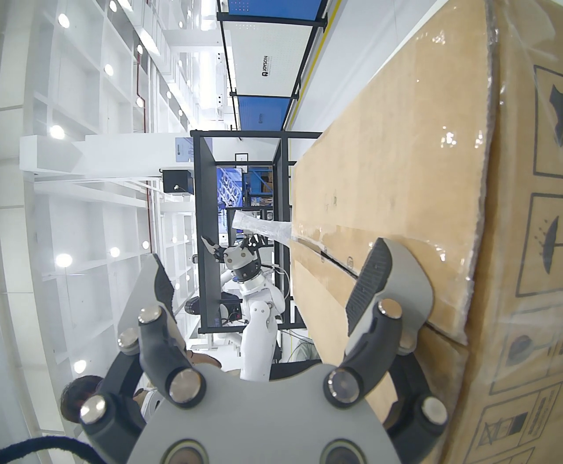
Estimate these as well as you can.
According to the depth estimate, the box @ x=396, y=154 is 0.10 m from the camera.
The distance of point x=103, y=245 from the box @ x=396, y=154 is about 4.91 m.
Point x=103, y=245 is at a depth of 3.85 m.
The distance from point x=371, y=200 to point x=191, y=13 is 7.36 m.
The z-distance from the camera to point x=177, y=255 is 5.64 m.
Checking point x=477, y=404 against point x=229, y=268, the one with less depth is point x=477, y=404.
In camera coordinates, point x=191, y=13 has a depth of 4.65 m.
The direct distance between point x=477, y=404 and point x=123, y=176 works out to 4.00 m.
